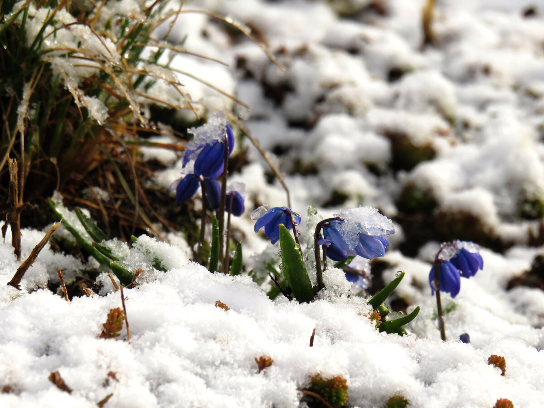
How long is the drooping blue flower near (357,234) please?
About 2.5 centimetres.
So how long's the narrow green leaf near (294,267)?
About 2.7 centimetres.
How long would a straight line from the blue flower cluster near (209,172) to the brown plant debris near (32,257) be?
About 6.6 centimetres.
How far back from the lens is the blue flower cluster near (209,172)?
About 25.5 centimetres.
